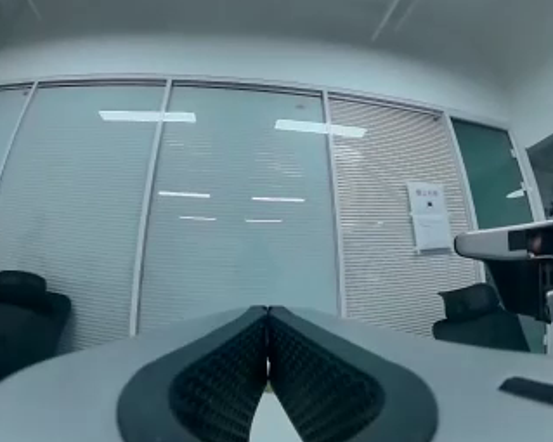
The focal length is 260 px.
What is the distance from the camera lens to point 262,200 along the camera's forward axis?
4.852 feet

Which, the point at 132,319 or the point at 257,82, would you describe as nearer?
the point at 132,319

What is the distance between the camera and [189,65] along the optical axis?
1589mm

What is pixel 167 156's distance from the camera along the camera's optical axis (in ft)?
4.72

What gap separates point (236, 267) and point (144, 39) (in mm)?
1828

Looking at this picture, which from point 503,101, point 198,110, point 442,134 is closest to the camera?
point 198,110

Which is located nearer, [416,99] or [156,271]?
[156,271]

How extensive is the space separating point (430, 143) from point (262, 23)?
166.0 cm

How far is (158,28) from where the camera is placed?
161.2cm

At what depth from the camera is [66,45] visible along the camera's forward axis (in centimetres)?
145.3

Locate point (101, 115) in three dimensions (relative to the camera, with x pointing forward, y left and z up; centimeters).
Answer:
(141.7, 114.9, 66.6)

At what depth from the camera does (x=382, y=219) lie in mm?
1577

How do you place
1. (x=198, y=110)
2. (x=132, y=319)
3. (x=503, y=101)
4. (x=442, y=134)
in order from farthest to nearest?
(x=503, y=101), (x=442, y=134), (x=198, y=110), (x=132, y=319)

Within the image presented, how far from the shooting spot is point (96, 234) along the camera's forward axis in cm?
128.6

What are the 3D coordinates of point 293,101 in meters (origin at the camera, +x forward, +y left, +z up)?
(1.657, -0.123, 0.811)

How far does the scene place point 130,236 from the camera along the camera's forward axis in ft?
4.33

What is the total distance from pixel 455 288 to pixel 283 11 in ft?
8.38

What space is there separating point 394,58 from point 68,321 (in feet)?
9.97

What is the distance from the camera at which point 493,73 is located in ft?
7.17

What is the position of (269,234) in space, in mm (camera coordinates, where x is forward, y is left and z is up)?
(1445, 38, -78)

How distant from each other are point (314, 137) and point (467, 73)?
2.01 m

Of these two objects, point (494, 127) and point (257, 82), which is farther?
point (494, 127)

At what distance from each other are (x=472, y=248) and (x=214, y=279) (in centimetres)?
126.2
